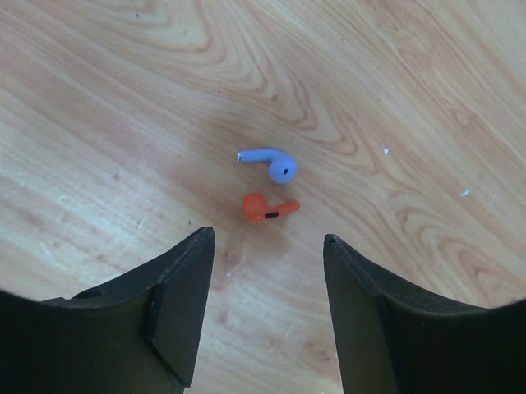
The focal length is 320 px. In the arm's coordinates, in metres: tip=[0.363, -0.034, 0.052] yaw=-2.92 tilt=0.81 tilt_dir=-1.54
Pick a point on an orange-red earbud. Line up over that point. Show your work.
Orange-red earbud: at (256, 209)
Spot straight below the gripper: (254, 226)
Gap right in the image ≈ -0.001 m
Gap up in the image ≈ 0.011 m
Image right, in the arm's axes = (cos(yaw), sin(yaw)) = (cos(-2.92), sin(-2.92)) = (-0.976, -0.220)
Image up, in the arm's axes = (-sin(yaw), cos(yaw)) = (0.220, -0.976)
Move = gap right × image right + gap up × image up = -0.001 × (-0.976, -0.220) + 0.011 × (0.220, -0.976) = (0.003, -0.011) m
Target = tip + move = (0.363, -0.034) + (0.003, -0.011) = (0.366, -0.045) m
Length of the move = √(0.003² + (-0.011)²) = 0.011 m
Lined up to begin with (within 0.02 m)? 0.011 < 0.02, so yes
